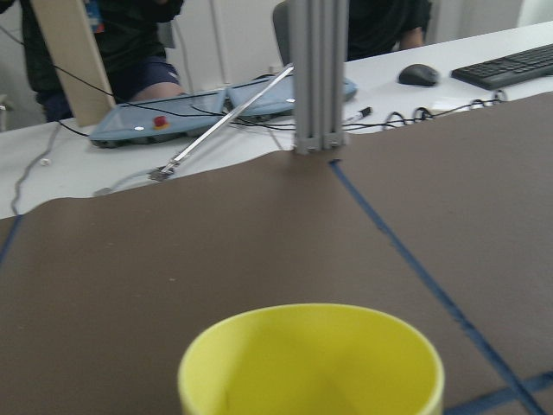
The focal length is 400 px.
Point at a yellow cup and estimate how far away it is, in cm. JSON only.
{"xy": [295, 359], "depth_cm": 13.6}
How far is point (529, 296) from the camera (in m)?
0.324
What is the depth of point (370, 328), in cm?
13.0
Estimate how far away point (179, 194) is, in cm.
51.6
